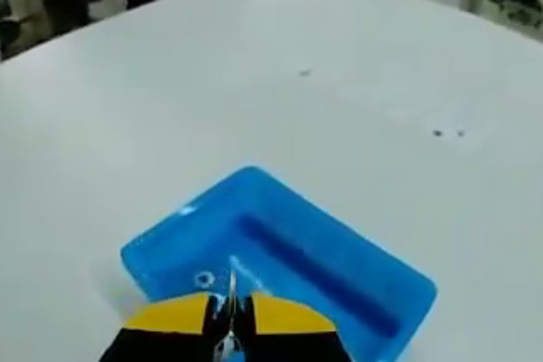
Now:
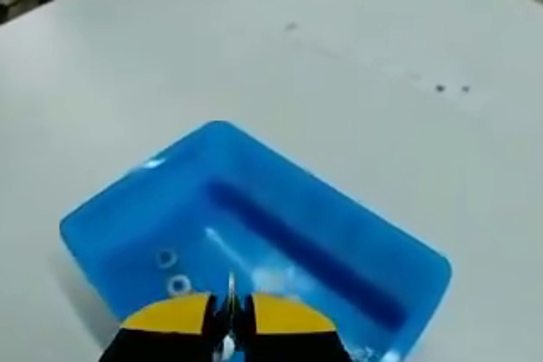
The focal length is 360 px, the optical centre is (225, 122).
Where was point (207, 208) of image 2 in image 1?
[236, 238]
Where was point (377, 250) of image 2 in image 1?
[378, 275]
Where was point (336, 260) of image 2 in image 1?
[344, 283]
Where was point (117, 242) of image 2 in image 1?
[161, 266]
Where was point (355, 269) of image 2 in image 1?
[359, 290]
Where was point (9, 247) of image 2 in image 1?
[56, 268]
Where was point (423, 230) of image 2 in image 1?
[416, 259]
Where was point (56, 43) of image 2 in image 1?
[84, 75]
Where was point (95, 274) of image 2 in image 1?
[153, 293]
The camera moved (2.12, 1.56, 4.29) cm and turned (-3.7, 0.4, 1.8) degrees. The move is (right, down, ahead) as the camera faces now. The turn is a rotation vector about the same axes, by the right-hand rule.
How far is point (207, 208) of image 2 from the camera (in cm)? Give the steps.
In image 1: (236, 238)
Lens distortion: small
With the camera's turn undone = (236, 238) rotated by (3.7, -0.4, -1.8) degrees = (237, 212)
Shift in x = 237 - 207 = 30 px
Pixels from centre = 237 - 225 = 12 px
Depth = (focal length * move right - pixels from centre * move ahead) / shift = (360 * 2.12 - 12 * 4.29) / 30 = (763.2 - 51.48) / 30 = 711.72 / 30 = 23.7 cm
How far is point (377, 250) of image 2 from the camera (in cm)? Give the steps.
In image 1: (378, 275)
Lens distortion: too large to triangulate
Depth by eye ≈ 16.4 cm
